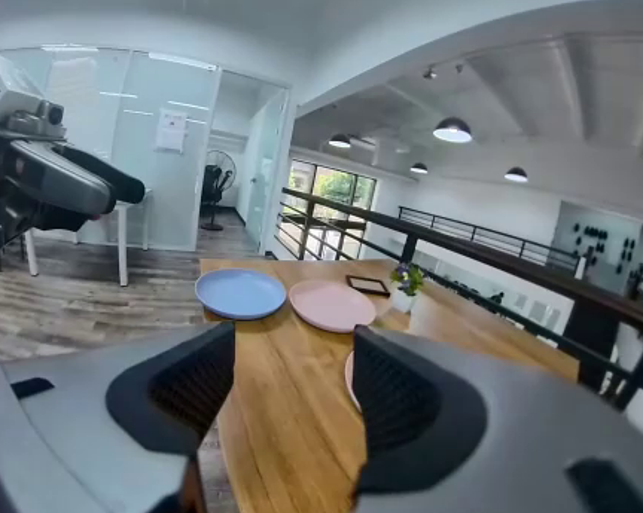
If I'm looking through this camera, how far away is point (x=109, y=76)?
About 1.30 m
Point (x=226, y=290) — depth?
About 0.60 m
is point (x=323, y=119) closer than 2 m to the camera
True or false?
False
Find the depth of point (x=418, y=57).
About 1.11 m
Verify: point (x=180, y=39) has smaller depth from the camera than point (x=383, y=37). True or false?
False
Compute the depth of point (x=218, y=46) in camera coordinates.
About 1.74 m
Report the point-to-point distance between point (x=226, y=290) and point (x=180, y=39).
About 2.93 m
